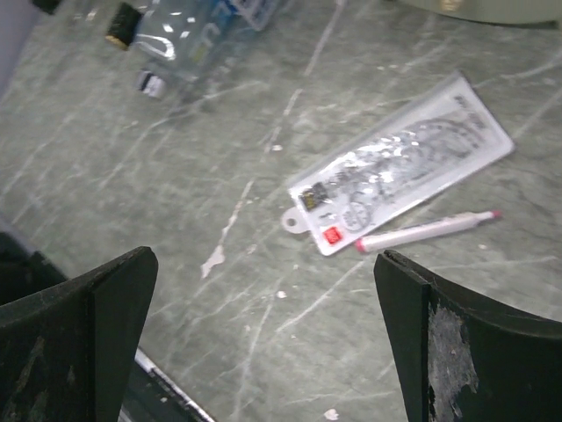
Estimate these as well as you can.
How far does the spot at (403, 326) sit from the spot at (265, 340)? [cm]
25.2 cm.

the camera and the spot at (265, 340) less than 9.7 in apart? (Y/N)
N.

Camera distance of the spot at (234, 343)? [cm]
36.2 cm.

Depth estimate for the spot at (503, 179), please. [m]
0.291 m.

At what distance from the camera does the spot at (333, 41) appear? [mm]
374 mm.

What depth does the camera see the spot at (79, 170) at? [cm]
50.0 cm.

